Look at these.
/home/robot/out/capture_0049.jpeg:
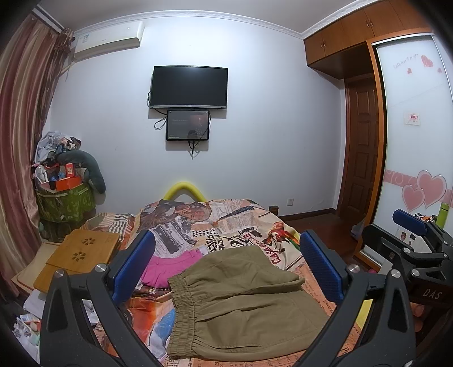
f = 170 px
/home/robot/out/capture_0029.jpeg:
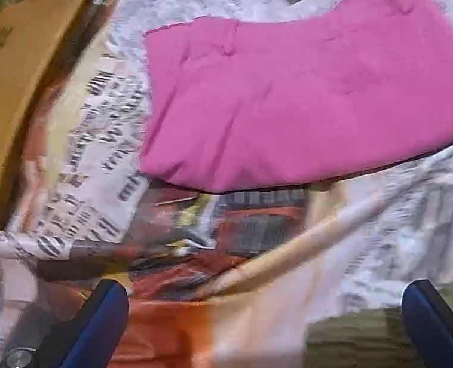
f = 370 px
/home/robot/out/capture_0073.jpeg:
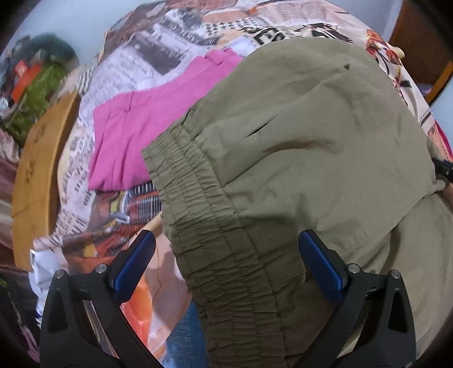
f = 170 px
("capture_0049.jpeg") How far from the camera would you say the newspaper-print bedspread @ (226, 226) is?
0.859 m
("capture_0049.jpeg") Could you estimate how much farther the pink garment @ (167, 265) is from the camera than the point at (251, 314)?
0.285 m
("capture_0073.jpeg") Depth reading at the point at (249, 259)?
0.100 m
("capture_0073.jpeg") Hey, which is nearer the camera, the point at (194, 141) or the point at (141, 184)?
The point at (194, 141)
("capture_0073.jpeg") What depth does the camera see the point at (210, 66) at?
0.201 m
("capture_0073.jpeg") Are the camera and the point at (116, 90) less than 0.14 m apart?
No
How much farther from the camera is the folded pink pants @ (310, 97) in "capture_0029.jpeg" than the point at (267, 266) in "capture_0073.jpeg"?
0.141 m
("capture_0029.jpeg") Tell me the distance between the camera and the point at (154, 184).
0.235 m
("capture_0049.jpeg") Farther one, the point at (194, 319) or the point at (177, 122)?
The point at (177, 122)
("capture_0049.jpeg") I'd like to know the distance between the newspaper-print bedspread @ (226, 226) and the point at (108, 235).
0.642 m
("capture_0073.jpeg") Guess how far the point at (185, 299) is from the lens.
0.126 m
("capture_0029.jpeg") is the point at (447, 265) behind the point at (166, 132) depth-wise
No
